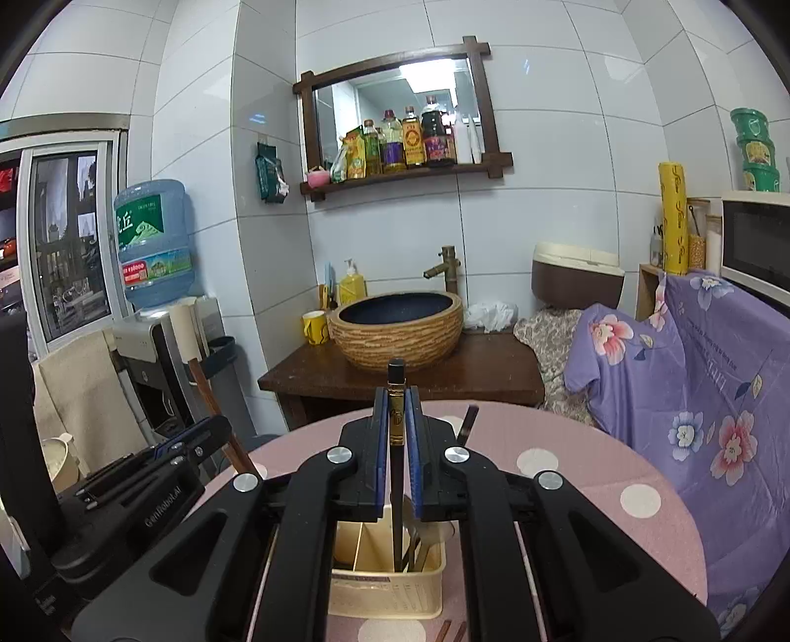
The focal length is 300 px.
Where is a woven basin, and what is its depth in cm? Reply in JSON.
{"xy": [415, 326], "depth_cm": 71.3}
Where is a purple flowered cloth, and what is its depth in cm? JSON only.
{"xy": [654, 371], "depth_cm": 50.8}
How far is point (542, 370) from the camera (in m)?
0.70
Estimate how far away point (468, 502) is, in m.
0.06
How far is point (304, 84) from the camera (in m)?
0.91
